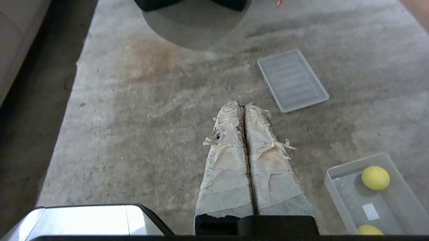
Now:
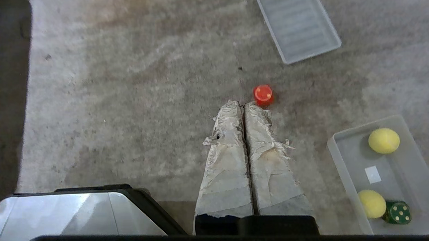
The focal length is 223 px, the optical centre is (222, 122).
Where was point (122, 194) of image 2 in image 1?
[137, 207]
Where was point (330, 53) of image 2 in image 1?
[320, 104]
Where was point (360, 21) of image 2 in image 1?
[343, 80]
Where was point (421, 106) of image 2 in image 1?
[406, 149]
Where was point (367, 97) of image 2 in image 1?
[357, 141]
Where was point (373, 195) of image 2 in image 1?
[372, 230]
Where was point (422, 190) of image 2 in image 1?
[420, 226]
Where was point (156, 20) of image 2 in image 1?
[175, 78]
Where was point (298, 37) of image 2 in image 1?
[293, 92]
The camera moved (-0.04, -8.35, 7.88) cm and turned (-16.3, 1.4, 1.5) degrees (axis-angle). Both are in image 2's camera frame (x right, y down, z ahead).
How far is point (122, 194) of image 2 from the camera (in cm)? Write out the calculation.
Match in image 1: (137, 207)
Lens distortion: small
With the camera's turn undone = (137, 207) rotated by (16.3, -1.4, -1.5) degrees = (138, 142)
Parallax in y = 142 - 194 = -52 px
Pixels from centre = 142 - 122 = 20 px
Depth = (focal length × move down - pixels from centre × move ahead) / parallax = (223 × (-8.35) - 20 × 7.88) / (-52) = (-1862.05 - 157.6) / (-52) = -2019.65 / (-52) = 38.8 cm
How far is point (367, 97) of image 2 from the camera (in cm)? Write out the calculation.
Match in image 1: (357, 141)
Lens distortion: small
With the camera's turn undone = (357, 141) rotated by (16.3, -1.4, -1.5) degrees = (352, 74)
Parallax in y = 74 - 97 = -23 px
Pixels from centre = 74 - 122 = -48 px
Depth = (focal length × move down - pixels from centre × move ahead) / parallax = (223 × (-8.35) - (-48) × 7.88) / (-23) = (-1862.05 - (-378.24)) / (-23) = -1483.81 / (-23) = 64.5 cm
